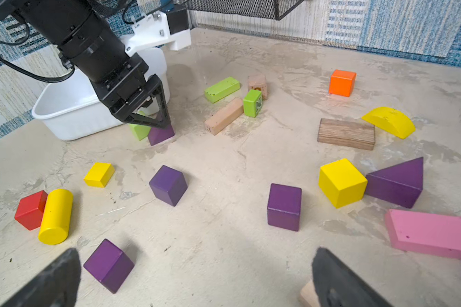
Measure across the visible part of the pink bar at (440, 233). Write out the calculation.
True size ≈ 3.2 cm
Endpoints: (438, 255), (442, 215)
Apparent size = √((442 - 438)² + (255 - 215)²) = 40 px
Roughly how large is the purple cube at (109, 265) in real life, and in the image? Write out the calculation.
True size ≈ 4.0 cm
Endpoints: (93, 252), (125, 278)
Apparent size = √((125 - 93)² + (278 - 252)²) = 41 px
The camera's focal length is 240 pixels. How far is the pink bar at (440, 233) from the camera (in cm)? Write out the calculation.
Depth = focal length × true size / apparent size = 240 × 3.2 / 40 = 19.2 cm
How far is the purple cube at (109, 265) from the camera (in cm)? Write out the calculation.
Depth = focal length × true size / apparent size = 240 × 4.0 / 41 = 23.4 cm
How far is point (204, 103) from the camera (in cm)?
43.0
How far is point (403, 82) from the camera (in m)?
0.357
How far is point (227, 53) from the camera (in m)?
0.561
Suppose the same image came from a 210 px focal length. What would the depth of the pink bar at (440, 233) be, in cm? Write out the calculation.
Depth = focal length × true size / apparent size = 210 × 3.2 / 40 = 16.8 cm
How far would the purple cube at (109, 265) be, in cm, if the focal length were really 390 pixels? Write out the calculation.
Depth = focal length × true size / apparent size = 390 × 4.0 / 41 = 38.0 cm
